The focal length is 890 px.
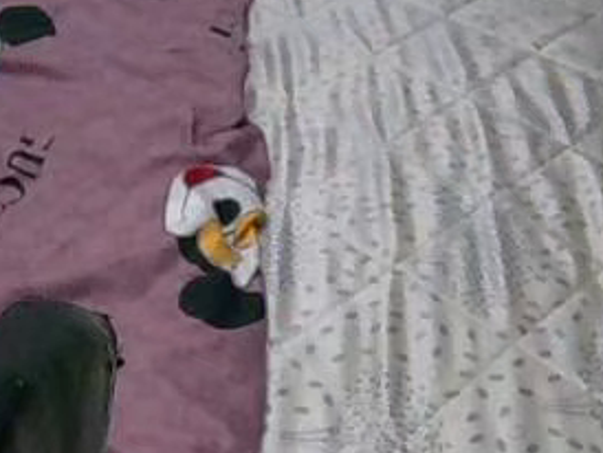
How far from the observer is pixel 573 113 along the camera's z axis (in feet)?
2.34

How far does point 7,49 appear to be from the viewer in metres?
0.74

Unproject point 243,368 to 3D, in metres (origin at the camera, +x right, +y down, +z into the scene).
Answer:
(-0.033, 0.081, 0.506)

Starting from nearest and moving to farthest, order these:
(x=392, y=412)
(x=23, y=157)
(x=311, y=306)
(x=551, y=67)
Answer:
(x=392, y=412), (x=311, y=306), (x=23, y=157), (x=551, y=67)

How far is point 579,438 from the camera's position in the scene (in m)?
0.48

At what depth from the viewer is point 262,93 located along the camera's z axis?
28.79 inches

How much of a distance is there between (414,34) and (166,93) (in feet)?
0.79

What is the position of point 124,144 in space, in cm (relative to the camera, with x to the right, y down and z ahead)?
(-12.5, -5.7, 64.0)

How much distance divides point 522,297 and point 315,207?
15.6cm

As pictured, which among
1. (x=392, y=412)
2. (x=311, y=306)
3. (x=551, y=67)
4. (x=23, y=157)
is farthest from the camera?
(x=551, y=67)

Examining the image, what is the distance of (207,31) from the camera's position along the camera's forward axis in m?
0.77

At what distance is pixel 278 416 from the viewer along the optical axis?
0.50 meters

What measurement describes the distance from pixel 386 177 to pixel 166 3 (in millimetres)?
283

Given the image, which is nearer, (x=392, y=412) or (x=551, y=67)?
(x=392, y=412)

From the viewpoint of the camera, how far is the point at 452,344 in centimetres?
53.5

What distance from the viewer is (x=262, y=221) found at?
23.94 inches

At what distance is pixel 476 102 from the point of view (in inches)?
28.41

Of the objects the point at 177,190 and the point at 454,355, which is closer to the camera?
the point at 454,355

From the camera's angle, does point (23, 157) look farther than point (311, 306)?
Yes

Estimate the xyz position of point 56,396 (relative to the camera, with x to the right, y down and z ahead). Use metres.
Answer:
(-0.023, 0.016, 0.082)

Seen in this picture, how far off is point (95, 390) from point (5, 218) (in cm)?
51.3

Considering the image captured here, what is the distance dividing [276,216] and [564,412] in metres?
0.23

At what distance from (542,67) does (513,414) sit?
1.200 feet
